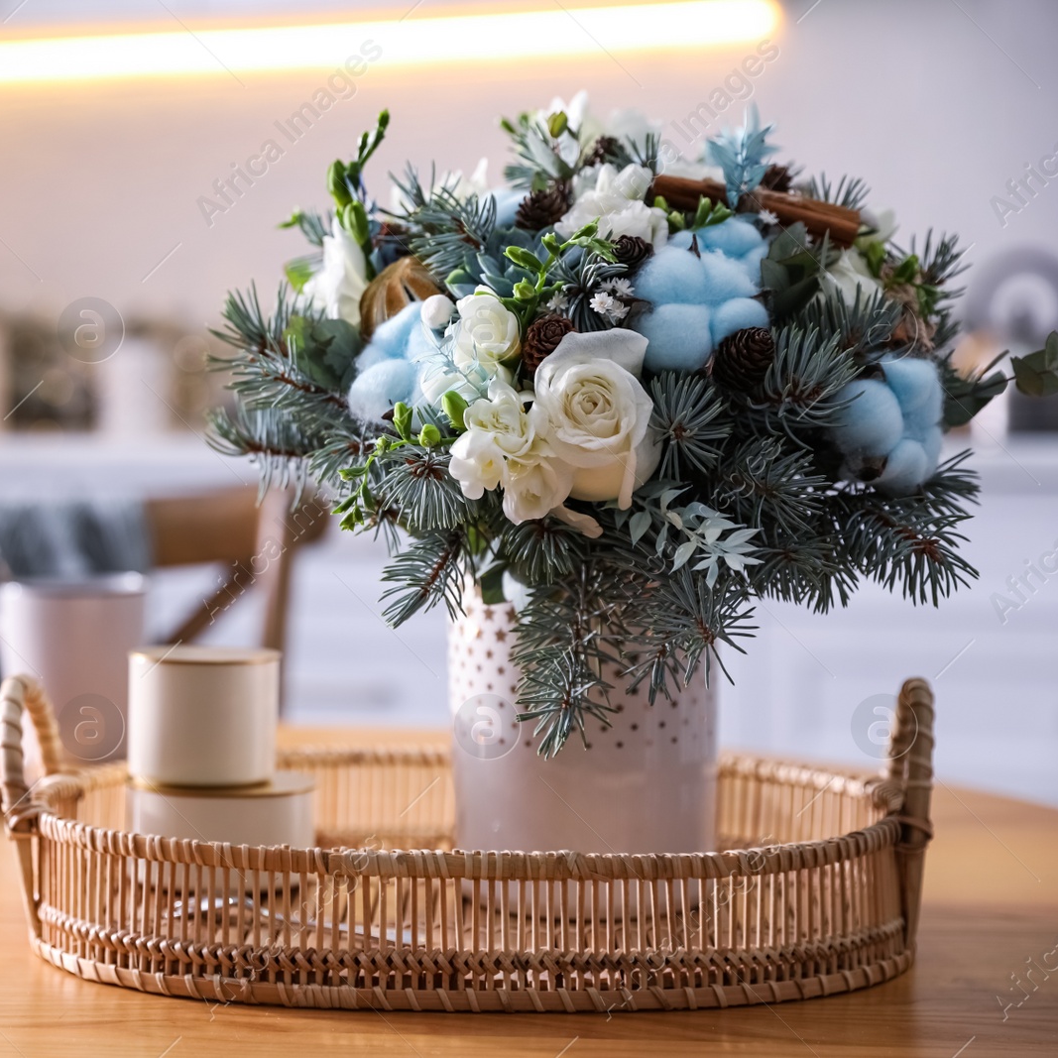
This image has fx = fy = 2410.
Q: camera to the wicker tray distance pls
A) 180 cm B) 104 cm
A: B
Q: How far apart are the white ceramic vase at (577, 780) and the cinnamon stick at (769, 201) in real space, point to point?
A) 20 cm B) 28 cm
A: B
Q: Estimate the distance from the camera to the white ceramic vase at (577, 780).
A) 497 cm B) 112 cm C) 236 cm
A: B
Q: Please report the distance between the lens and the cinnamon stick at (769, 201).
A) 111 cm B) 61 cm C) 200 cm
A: A
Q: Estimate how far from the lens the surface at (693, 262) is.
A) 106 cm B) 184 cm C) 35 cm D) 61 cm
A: A
